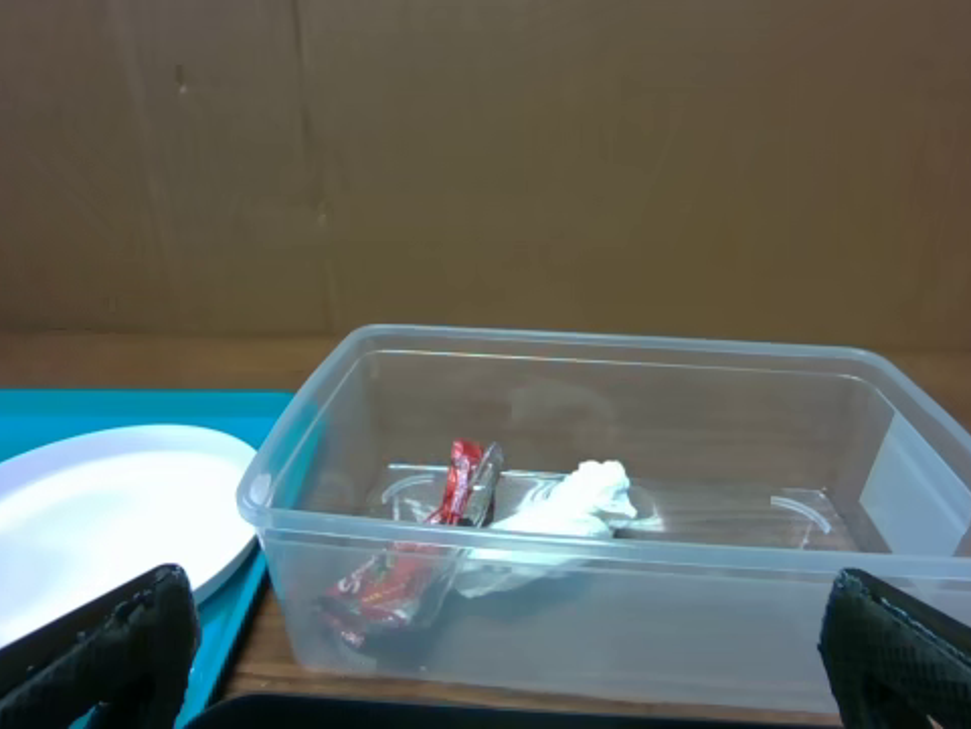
How far ahead of the fingertips, along the gripper's axis, is the red printed snack wrapper at x=387, y=598? Give it in millimetres.

around 133 mm

Is the red printed snack wrapper at x=387, y=598 leftwards compared to the claw? Write 1 for yes and 0 for no.

1

